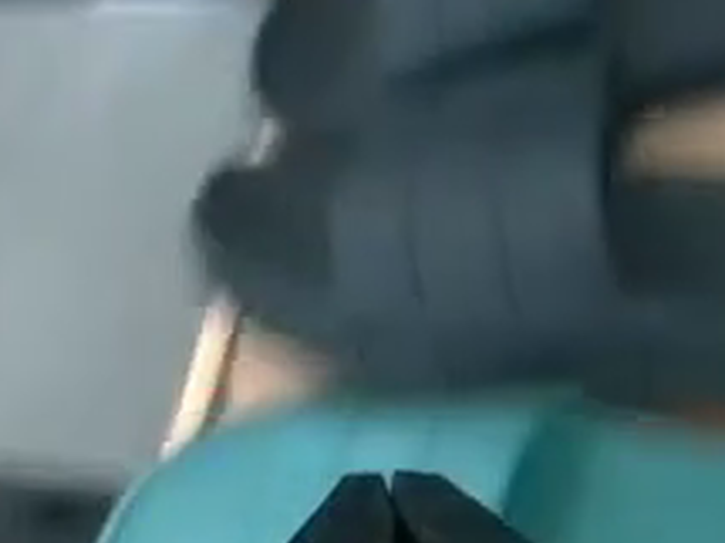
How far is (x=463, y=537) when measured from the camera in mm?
86

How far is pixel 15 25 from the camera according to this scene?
1.938 metres

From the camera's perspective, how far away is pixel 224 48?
1745mm

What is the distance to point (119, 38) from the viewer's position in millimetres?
1835

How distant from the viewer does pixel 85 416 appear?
153.2 centimetres

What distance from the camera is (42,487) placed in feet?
2.759

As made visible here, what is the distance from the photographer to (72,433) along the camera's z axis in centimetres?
152.6

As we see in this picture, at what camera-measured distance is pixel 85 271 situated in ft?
5.398

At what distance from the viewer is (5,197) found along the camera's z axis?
1.767 m
